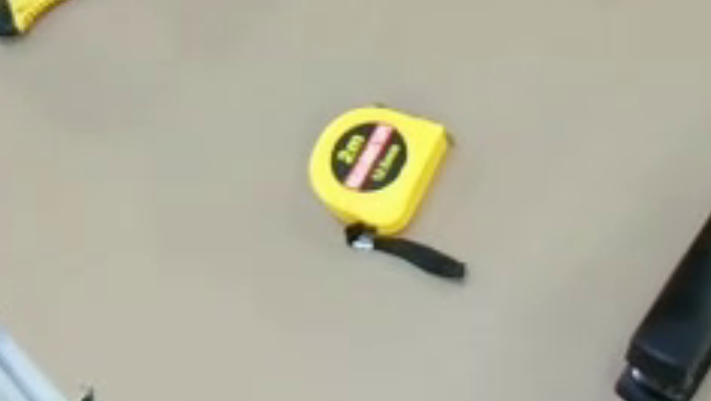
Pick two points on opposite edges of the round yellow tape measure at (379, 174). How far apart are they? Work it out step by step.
Physical span: about 7.2 cm
Edge pixels: (371, 107), (390, 250)
Apparent span = sqrt((390 - 371)^2 + (250 - 107)^2) = 144 px
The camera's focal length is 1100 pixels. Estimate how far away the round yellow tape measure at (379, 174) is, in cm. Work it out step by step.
Distance from the camera = focal length * physical span / apparent span = 1100 * 7.2 / 144 = 55.0 cm
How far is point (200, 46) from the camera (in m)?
0.61
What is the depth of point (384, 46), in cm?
58.8
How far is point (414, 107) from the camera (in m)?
0.56
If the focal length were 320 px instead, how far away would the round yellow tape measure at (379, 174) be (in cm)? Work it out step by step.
Distance from the camera = focal length * physical span / apparent span = 320 * 7.2 / 144 = 16.0 cm
